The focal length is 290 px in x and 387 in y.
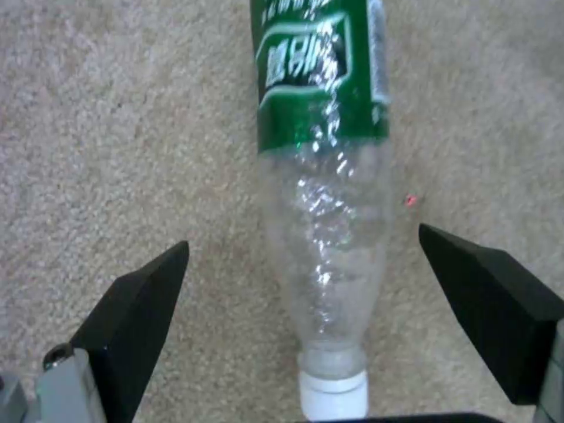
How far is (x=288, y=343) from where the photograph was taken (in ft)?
0.479

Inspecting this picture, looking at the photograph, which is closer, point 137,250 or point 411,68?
point 137,250

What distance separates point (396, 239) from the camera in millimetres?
162

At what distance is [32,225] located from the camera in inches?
4.99

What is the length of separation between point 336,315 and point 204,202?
0.243ft

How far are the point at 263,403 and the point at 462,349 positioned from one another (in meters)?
0.116

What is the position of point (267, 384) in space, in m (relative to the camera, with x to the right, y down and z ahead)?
(-0.007, 0.066, 0.143)

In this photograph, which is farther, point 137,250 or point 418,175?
point 418,175

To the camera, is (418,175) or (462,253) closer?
(462,253)

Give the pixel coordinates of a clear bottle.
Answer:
[324, 206]

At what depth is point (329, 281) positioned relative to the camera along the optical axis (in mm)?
125

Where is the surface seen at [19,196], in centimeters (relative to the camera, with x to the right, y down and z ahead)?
(-11.5, -0.4, 12.6)

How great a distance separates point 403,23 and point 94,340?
0.193m

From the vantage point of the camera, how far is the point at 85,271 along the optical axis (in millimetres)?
130

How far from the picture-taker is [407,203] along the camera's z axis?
164mm

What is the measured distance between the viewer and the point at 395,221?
0.162m

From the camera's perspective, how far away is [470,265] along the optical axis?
3.78 inches

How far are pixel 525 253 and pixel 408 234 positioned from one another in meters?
0.082
